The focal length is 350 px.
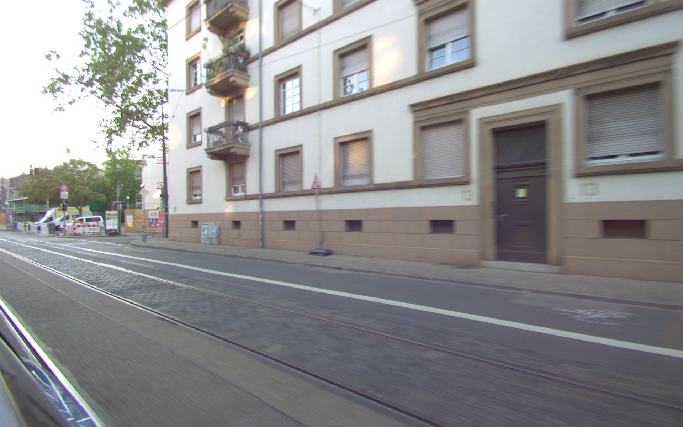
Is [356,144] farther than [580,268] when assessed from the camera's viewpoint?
Yes

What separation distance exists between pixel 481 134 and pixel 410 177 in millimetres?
2378

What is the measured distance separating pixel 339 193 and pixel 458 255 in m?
4.85

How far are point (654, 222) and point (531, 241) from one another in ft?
8.00

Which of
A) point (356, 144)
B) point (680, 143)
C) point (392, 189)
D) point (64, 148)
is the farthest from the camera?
point (64, 148)

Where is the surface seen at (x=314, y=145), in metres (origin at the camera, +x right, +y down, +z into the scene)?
(-0.83, -2.56, 13.91)

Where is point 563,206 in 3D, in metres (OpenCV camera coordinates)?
(5.38, -0.12, 8.40)

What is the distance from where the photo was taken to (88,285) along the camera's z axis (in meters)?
8.28

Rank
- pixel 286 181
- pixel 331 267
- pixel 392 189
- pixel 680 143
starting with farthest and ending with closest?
pixel 286 181
pixel 392 189
pixel 331 267
pixel 680 143

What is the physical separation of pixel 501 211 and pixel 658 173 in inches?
128

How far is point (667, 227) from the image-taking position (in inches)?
284

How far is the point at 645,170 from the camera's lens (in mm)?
7435

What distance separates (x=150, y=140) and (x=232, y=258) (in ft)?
89.7

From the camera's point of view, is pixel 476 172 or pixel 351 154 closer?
pixel 476 172

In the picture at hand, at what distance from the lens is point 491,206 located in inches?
374

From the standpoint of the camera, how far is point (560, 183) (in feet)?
27.7

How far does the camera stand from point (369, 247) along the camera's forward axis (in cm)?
1215

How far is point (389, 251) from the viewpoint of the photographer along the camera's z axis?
11610 mm

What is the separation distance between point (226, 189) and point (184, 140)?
18.4ft

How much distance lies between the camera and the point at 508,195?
946 cm

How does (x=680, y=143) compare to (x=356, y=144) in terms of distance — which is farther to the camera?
(x=356, y=144)

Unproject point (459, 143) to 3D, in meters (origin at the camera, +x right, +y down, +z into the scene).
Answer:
(3.56, -1.92, 10.27)

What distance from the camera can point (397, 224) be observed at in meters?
11.4
